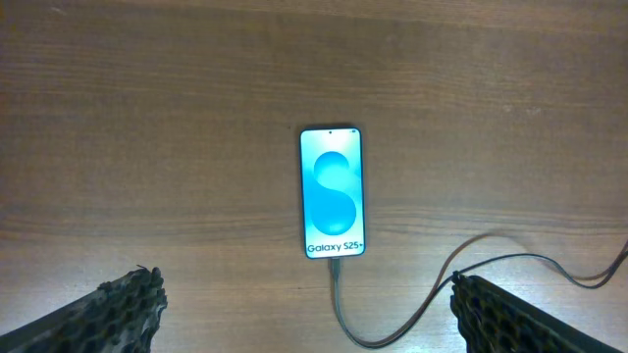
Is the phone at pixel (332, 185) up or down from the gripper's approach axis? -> Down.
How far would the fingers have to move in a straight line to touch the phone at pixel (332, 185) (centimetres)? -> 29.5 centimetres.
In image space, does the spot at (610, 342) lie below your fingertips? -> Yes.
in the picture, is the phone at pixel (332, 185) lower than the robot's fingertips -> No.
